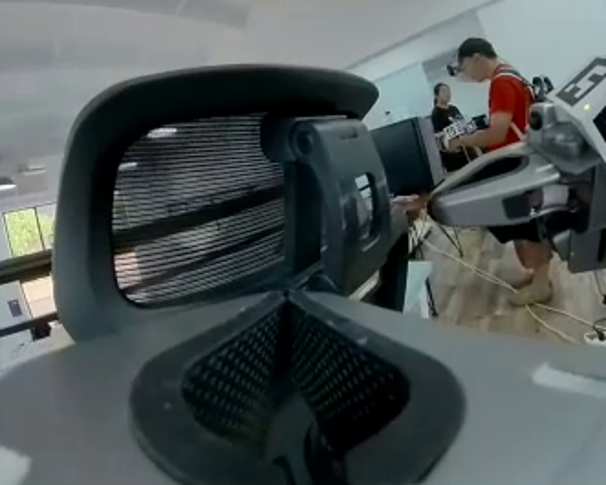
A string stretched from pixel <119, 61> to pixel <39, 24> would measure 125.5 centimeters.
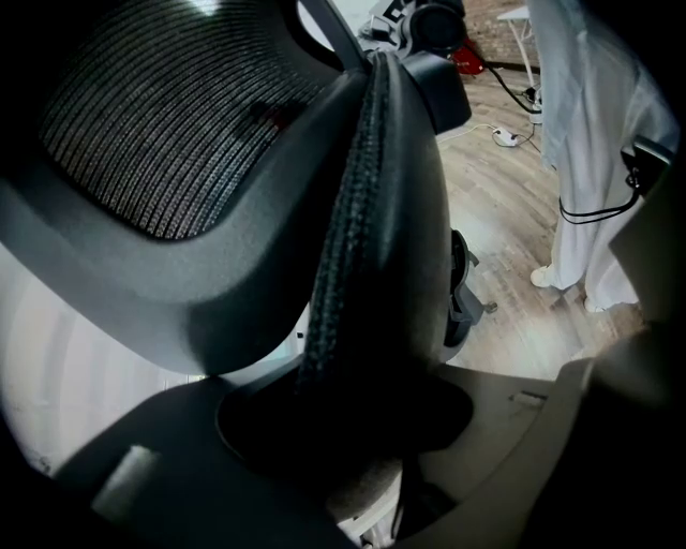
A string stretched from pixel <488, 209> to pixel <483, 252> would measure 29.3 centimeters.
